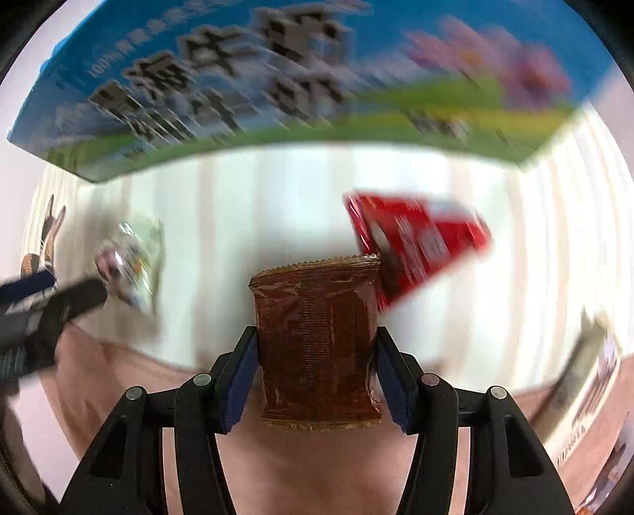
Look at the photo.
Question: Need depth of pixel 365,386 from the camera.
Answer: 9.9 cm.

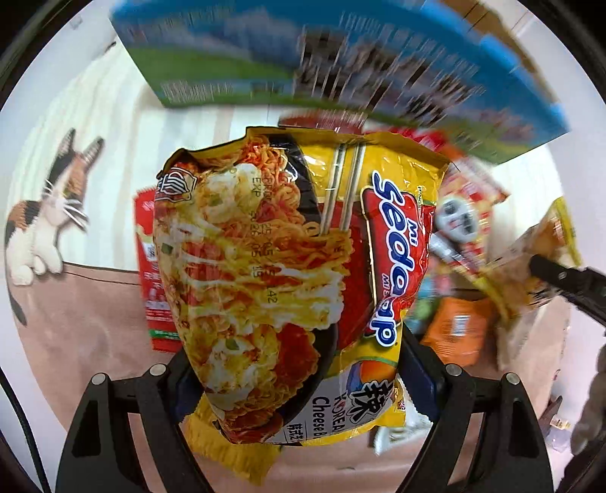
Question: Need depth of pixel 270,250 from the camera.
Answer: 7.6 cm.

